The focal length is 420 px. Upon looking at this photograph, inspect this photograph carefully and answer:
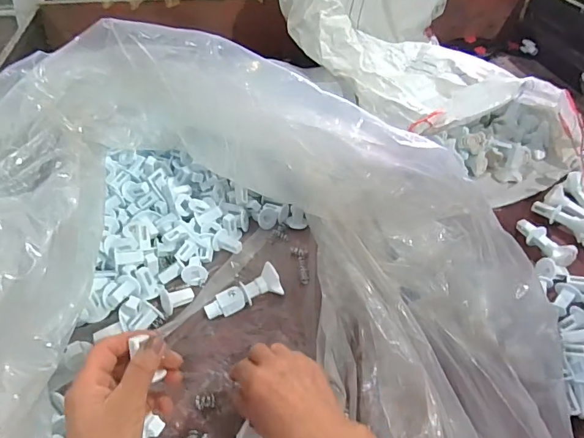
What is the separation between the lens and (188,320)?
0.509m

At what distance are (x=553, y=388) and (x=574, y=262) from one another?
0.740 feet

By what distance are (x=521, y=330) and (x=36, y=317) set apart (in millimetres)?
503

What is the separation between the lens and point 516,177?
709 millimetres

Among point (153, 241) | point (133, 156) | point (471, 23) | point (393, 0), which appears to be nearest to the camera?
point (153, 241)

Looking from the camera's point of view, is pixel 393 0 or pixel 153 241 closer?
pixel 153 241

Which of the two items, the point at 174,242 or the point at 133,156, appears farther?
the point at 133,156

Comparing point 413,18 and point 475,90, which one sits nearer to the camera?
point 475,90

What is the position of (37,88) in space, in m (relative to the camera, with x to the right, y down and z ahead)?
(-0.274, -0.141, 0.456)

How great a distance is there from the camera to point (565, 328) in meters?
0.503

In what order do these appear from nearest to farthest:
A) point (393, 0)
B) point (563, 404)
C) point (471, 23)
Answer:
point (563, 404)
point (393, 0)
point (471, 23)

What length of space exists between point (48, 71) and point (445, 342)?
523mm

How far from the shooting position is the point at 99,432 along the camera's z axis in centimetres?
28.7

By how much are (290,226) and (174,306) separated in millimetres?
209

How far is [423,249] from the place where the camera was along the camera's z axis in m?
0.500

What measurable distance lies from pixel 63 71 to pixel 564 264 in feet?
2.212

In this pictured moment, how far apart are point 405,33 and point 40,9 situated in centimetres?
75.5

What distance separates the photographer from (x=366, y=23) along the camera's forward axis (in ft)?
2.926

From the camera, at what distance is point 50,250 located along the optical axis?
37.6cm

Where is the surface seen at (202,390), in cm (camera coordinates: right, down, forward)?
(-9.5, 18.3, 45.1)

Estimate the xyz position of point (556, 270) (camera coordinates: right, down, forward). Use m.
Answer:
(0.348, 0.067, 0.557)

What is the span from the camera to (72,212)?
411 mm

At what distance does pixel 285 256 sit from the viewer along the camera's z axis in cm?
59.8
